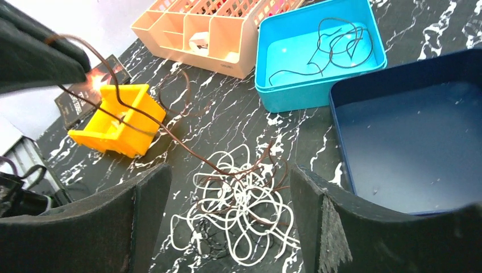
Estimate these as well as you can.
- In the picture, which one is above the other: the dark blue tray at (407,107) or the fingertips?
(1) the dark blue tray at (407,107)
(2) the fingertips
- (1)
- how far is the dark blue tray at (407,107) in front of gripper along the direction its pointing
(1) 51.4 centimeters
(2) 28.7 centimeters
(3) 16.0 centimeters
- (3)
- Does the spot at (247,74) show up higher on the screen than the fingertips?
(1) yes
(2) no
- (1)
